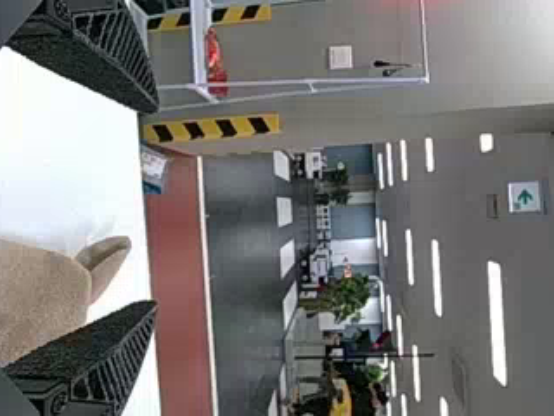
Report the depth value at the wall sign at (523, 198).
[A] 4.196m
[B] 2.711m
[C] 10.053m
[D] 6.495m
[B] 2.711m
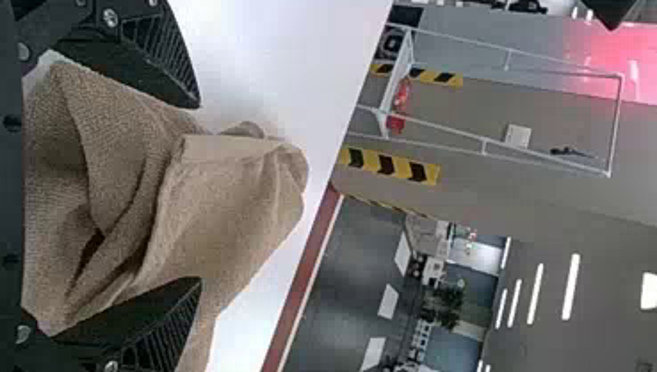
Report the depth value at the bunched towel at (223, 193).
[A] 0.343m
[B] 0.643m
[A] 0.343m
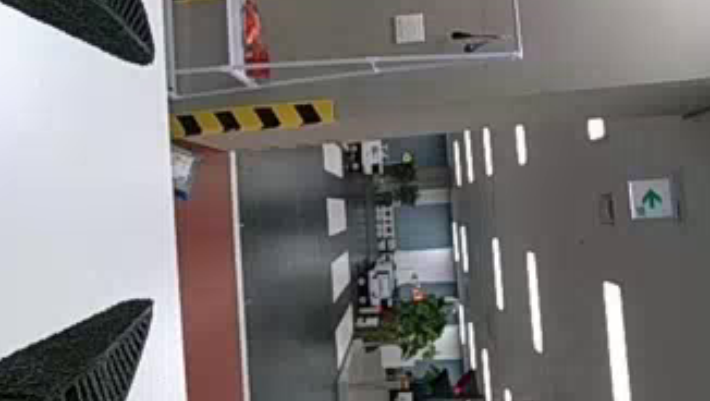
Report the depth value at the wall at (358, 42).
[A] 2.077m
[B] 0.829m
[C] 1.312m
[A] 2.077m
